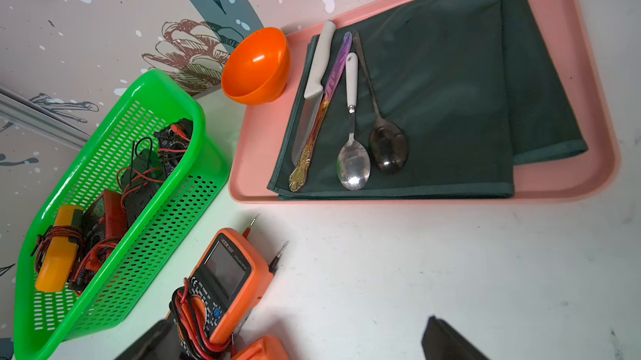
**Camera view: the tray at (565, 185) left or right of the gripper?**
Right, as far as I can tell.

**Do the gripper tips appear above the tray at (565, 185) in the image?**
No.

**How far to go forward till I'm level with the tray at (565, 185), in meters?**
0.119 m forward.

